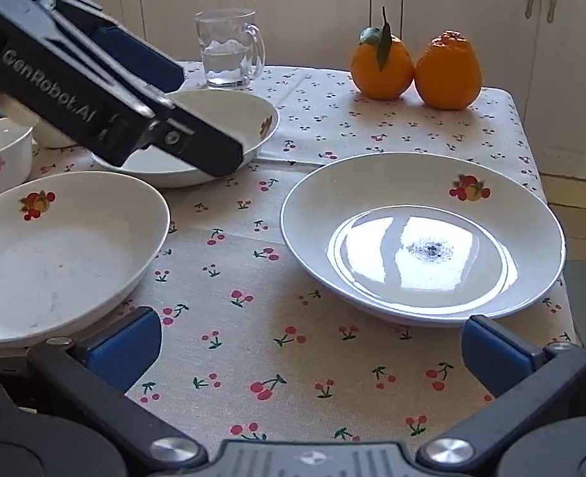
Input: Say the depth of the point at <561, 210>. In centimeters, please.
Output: about 126.8 centimeters
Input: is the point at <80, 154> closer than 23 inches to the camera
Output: yes
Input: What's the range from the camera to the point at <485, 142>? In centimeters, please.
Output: about 44.1 centimeters
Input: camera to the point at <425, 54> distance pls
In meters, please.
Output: about 0.488 meters
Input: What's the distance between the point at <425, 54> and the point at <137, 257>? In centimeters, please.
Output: about 38.9 centimeters
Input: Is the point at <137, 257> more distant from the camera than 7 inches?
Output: yes
